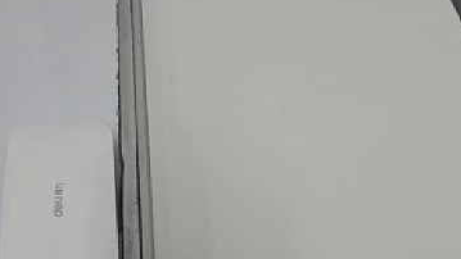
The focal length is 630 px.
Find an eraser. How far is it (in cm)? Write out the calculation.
Pixel: (58, 221)
Edge pixels: (0, 225), (116, 225)
Apparent span = 116 - 0 = 116 px
True span ~ 6.0 cm
Depth = focal length * true span / apparent span = 630 * 6.0 / 116 = 32.6 cm
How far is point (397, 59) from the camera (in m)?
0.48
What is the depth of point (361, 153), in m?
0.43
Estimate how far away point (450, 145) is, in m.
0.43
